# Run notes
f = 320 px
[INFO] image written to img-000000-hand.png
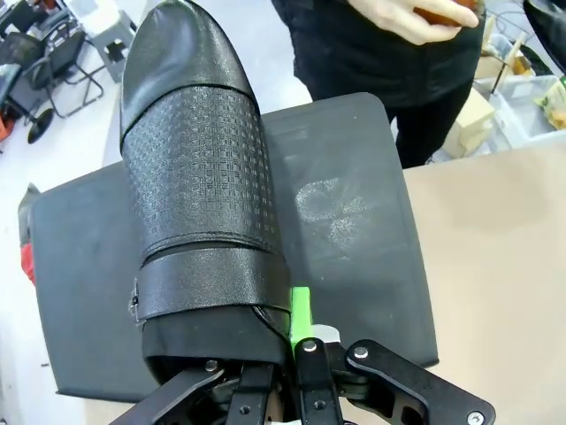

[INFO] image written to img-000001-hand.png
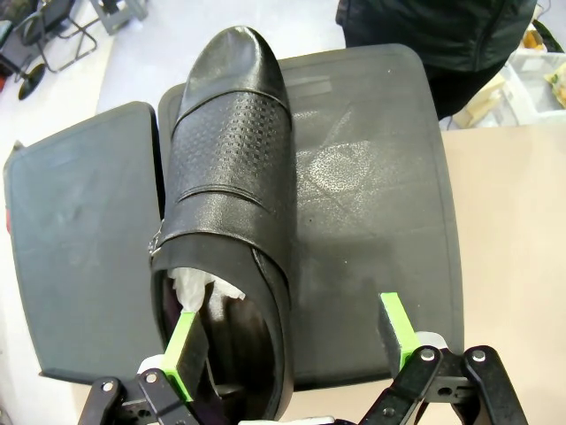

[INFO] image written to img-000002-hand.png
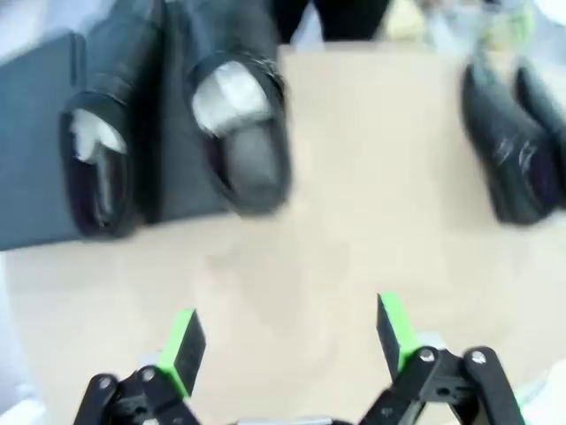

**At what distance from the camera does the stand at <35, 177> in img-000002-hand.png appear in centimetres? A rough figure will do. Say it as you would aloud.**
twenty-nine centimetres

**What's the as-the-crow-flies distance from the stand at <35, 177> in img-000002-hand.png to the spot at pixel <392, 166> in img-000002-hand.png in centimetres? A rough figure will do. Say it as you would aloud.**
forty-four centimetres

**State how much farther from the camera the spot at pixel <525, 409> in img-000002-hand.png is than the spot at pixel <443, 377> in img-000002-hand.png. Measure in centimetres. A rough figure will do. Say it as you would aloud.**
forty-two centimetres

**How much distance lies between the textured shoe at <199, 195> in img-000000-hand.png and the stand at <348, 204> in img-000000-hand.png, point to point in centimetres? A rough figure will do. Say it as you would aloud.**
eighteen centimetres

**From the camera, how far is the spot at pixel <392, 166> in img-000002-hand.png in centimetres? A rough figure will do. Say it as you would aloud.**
forty centimetres

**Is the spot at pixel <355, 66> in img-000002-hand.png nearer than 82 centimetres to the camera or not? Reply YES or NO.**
YES

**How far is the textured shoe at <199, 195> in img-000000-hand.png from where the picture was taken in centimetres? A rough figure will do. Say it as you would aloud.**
eleven centimetres

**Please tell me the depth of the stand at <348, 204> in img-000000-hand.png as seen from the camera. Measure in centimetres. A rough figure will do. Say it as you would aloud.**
twenty-seven centimetres

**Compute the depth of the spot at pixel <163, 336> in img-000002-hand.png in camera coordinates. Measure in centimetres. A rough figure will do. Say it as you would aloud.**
thirty-seven centimetres

